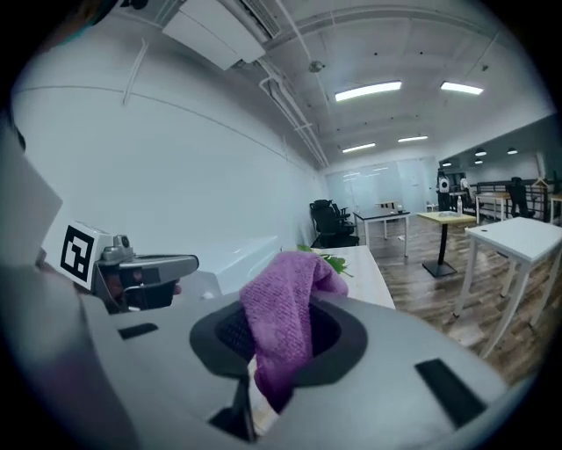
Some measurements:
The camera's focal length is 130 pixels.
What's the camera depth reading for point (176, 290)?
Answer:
about 16.9 centimetres
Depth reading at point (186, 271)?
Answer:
about 15.4 centimetres
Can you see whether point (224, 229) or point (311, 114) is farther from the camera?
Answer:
point (311, 114)
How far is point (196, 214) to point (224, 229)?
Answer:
about 29.5 centimetres
